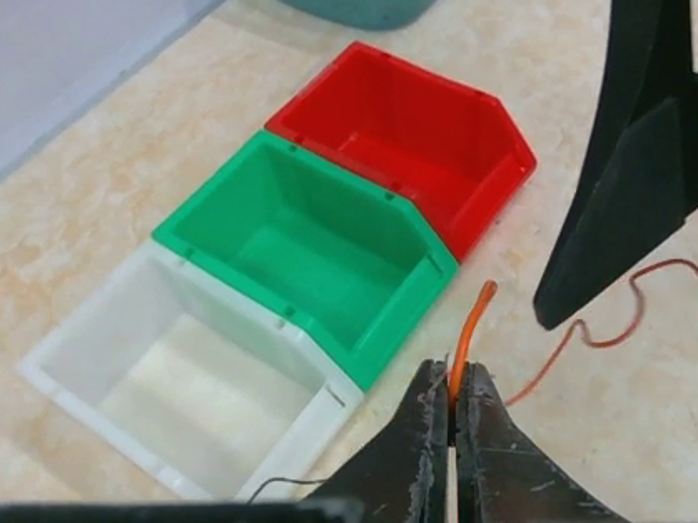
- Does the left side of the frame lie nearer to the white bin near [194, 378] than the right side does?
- yes
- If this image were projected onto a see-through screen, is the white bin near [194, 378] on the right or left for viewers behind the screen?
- right
